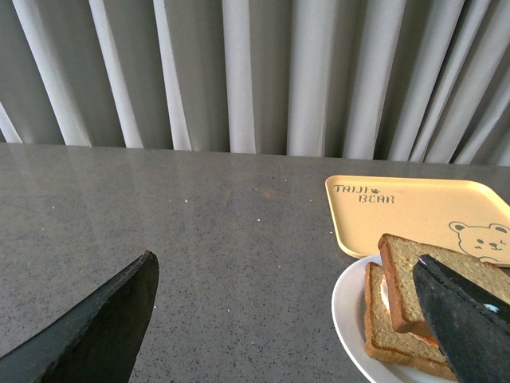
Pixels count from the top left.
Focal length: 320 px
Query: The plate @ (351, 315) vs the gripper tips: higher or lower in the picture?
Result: In the picture, the plate @ (351, 315) appears lower than the gripper tips.
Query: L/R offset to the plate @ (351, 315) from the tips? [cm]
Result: 9.4 cm right, approximately.
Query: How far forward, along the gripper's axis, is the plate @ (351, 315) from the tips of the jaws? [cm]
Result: Around 15.0 cm to go.
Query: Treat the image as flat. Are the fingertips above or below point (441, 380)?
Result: In the image, the fingertips are above point (441, 380).
